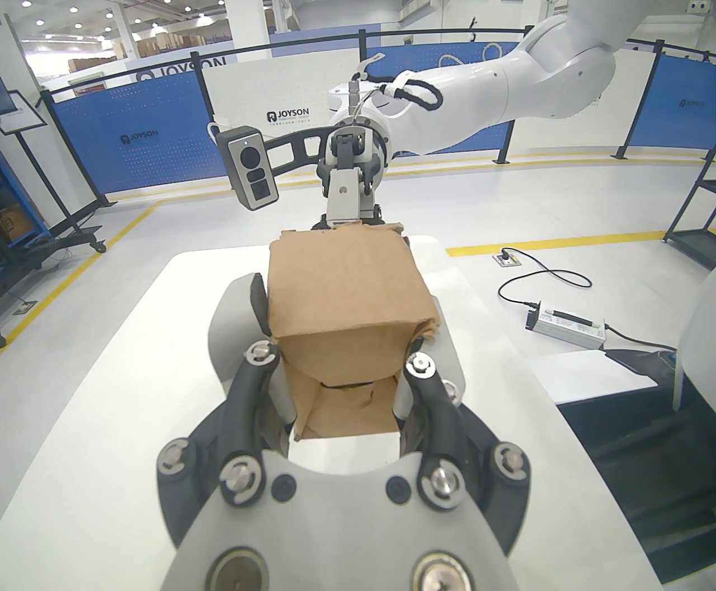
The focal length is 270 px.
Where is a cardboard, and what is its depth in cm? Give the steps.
Position in the image: (349, 296)
Edge pixels: (275, 339), (438, 320)
Size in the image = √((438 − 275)² + (339 − 320)²) = 164 px
Real size ≈ 6.4 cm
Depth = focal length × real size / size in the image = 270 × 6.4 / 164 = 10.5 cm
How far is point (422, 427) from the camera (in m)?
0.076
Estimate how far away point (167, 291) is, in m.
0.491
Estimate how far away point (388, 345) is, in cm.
11.1
